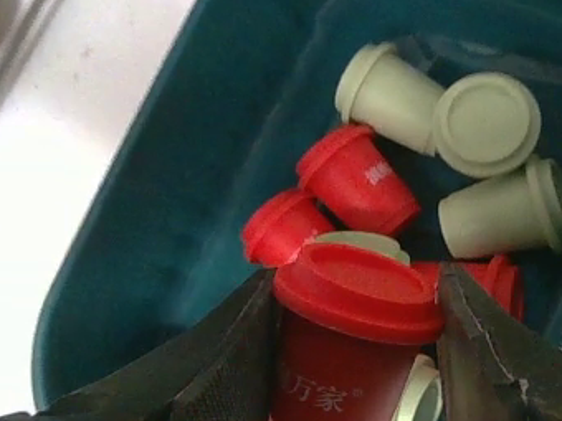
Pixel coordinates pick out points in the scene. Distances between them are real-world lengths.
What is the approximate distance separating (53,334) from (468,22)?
199mm

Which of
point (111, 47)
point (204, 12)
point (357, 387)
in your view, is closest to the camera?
point (357, 387)

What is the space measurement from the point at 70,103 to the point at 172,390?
0.287 metres

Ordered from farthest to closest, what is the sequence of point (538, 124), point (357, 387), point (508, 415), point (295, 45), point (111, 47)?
1. point (111, 47)
2. point (295, 45)
3. point (538, 124)
4. point (357, 387)
5. point (508, 415)

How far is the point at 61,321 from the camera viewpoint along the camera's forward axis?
0.239 meters

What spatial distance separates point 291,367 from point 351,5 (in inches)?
7.85

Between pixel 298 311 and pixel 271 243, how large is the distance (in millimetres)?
121

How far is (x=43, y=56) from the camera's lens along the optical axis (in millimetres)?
357

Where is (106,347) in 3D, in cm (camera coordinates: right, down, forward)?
(-6.6, 5.3, 25.9)

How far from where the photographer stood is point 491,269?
0.214 meters

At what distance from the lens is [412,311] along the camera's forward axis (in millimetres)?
123

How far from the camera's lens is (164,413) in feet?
0.235

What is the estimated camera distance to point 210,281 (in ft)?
0.934

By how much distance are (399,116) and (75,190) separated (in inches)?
6.77

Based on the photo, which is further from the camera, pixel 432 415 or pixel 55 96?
pixel 55 96

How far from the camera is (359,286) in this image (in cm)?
12.7

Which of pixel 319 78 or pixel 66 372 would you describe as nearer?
pixel 66 372

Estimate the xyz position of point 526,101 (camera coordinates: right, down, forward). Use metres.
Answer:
(0.080, -0.036, 0.205)

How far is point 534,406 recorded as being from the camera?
6.7 centimetres

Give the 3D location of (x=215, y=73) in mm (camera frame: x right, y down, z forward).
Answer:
(-24, -53, 254)

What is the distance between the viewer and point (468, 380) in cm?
9.0

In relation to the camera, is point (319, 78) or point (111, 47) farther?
point (111, 47)
